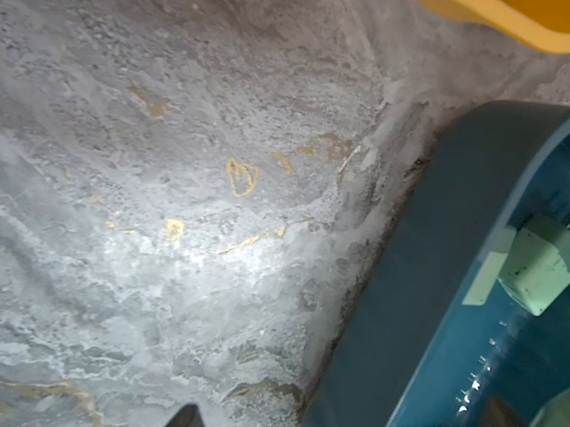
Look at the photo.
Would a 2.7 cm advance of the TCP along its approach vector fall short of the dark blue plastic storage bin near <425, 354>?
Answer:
Yep.
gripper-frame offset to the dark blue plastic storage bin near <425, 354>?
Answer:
Right by 3.1 cm, then down by 3.3 cm, then forward by 4.6 cm.
